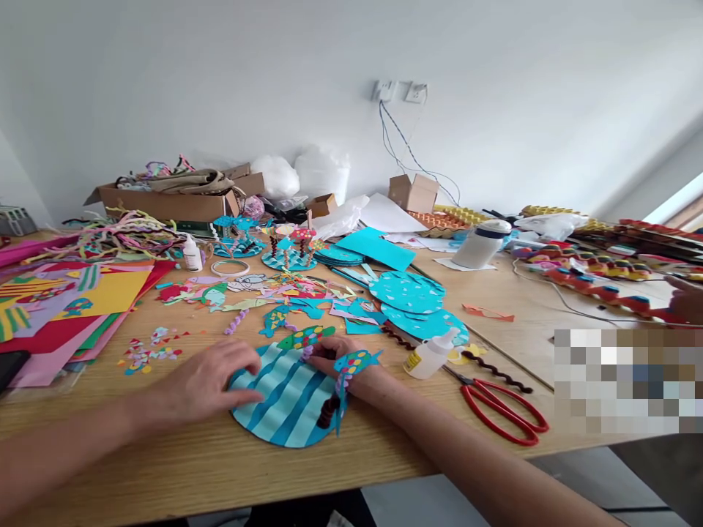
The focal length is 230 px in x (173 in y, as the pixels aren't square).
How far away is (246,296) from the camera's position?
0.41 metres

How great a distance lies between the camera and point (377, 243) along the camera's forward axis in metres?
0.79

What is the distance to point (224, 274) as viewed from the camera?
46.4 centimetres

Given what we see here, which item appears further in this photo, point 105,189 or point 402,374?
point 105,189

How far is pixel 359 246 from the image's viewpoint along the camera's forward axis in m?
0.73

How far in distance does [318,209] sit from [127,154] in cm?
91.0

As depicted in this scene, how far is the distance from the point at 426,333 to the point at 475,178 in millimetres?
1494

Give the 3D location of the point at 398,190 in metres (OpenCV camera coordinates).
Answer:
(0.211, -0.472, 1.231)

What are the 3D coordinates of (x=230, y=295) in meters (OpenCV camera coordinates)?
(-0.232, 0.083, 0.402)

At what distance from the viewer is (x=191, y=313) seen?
0.33 metres

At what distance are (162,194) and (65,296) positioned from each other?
372 mm

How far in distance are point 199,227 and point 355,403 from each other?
66.8 cm

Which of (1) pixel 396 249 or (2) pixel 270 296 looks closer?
(2) pixel 270 296

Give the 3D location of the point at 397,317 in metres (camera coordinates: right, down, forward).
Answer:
(0.076, 0.131, 0.458)

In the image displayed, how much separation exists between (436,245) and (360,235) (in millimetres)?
310

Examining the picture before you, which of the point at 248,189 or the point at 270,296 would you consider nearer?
the point at 270,296

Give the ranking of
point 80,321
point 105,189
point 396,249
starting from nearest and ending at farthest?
point 80,321 → point 105,189 → point 396,249

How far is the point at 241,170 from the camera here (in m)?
0.93

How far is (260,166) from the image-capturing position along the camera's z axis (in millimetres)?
933

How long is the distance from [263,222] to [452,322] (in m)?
0.70

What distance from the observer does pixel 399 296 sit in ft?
1.73

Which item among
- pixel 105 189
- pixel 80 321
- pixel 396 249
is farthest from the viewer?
pixel 396 249

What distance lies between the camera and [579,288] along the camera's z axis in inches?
32.01
